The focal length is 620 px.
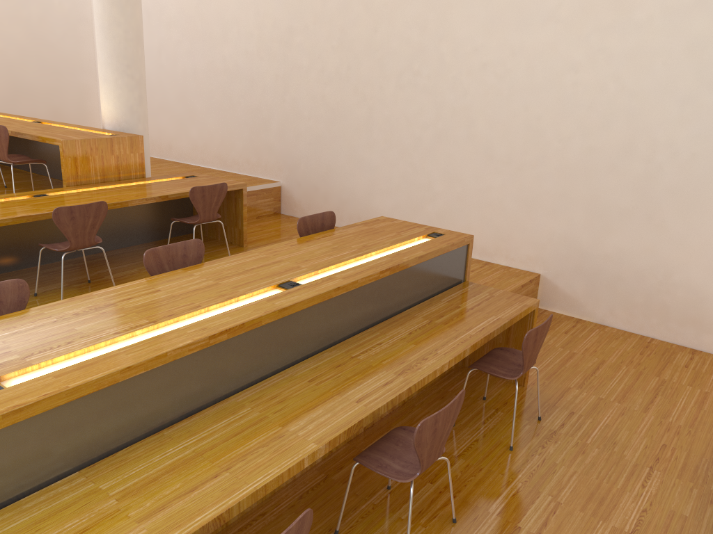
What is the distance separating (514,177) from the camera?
17.7 ft

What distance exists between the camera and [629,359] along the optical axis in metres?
4.55

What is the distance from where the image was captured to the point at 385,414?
3647 millimetres

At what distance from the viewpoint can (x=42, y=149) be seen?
6661 millimetres

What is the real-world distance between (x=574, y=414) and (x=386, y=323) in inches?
53.1

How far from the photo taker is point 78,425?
6.76 feet

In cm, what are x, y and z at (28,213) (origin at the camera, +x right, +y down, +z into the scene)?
(-223, -37, 419)

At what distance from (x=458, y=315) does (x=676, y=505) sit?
143 centimetres

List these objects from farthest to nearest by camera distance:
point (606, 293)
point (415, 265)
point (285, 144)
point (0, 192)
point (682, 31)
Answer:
point (285, 144), point (0, 192), point (606, 293), point (682, 31), point (415, 265)

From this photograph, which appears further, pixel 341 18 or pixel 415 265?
pixel 341 18

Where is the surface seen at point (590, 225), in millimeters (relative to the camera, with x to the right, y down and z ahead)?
(1927, -341, 5077)

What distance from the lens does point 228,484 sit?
205cm

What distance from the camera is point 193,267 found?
10.6 ft

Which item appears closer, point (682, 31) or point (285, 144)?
point (682, 31)

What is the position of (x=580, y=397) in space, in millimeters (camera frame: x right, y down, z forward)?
(1440, 840, 3973)

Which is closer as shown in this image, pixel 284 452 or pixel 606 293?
pixel 284 452

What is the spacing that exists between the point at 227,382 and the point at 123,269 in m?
2.82

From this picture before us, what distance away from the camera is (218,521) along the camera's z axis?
1918mm

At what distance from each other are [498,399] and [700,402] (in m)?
1.32

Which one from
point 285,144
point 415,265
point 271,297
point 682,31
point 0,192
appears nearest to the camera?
point 271,297

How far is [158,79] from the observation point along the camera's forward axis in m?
8.05

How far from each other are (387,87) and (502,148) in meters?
1.33

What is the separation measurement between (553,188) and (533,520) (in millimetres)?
3100
